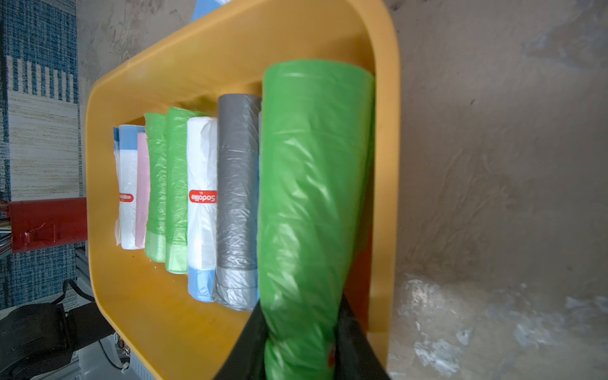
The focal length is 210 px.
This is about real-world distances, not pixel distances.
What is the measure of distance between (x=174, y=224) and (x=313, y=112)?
0.189 meters

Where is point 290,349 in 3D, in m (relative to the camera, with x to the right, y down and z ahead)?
(-0.003, 0.055, 0.078)

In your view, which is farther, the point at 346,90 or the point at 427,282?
the point at 427,282

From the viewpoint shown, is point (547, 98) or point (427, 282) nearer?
point (547, 98)

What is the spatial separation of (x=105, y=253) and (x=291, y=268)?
0.323 meters

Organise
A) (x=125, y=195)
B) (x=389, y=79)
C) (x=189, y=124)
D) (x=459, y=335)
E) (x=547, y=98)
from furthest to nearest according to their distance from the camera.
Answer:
(x=125, y=195) → (x=189, y=124) → (x=459, y=335) → (x=547, y=98) → (x=389, y=79)

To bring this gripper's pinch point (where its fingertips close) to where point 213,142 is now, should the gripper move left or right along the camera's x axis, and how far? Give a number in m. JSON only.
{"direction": "left", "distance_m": 0.073}

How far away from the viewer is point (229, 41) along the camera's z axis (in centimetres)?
13.3

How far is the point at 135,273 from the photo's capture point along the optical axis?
0.292 meters

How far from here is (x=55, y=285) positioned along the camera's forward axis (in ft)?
1.861

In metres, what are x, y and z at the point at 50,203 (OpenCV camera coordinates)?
(-0.496, 0.027, 0.422)

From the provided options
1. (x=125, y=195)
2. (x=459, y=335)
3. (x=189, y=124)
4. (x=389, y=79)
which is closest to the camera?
(x=389, y=79)

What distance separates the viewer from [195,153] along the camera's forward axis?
0.181 m

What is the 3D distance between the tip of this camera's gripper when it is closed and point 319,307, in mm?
19

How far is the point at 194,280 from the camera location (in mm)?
188

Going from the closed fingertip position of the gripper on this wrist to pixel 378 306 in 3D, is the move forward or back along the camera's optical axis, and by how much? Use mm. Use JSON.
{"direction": "back", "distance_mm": 18}

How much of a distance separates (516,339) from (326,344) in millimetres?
111

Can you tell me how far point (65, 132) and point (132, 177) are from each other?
517 mm

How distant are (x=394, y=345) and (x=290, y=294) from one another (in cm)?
11.2

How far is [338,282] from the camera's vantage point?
0.274ft

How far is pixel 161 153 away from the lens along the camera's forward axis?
0.743 ft

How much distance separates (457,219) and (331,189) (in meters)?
0.092

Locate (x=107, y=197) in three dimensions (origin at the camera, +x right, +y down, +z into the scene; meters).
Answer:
(-0.253, 0.010, 0.279)

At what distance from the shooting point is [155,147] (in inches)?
8.94

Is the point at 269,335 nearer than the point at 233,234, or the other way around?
the point at 269,335

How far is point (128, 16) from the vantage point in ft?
1.160

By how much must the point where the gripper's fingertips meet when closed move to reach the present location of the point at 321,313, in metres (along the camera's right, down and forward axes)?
(0.007, -0.007, -0.015)
